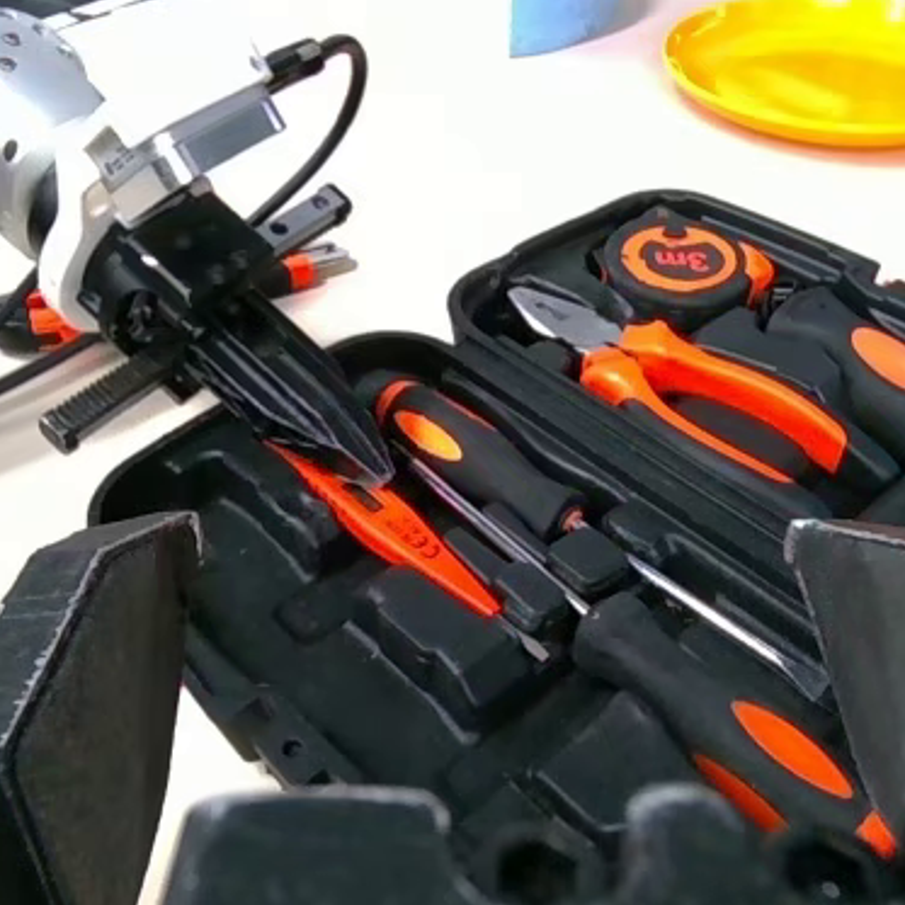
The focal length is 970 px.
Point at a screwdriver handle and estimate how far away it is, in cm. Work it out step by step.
Pixel: (748, 750)
Edge pixels: (705, 777), (761, 704)
Apparent span = sqrt((761 - 705)^2 + (777 - 704)^2) = 92 px
Actual span ≈ 2.3 cm
Depth = focal length * actual span / apparent span = 970 * 2.3 / 92 = 24.2 cm
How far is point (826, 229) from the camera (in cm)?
42.7
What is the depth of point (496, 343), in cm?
33.8
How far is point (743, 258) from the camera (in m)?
0.366
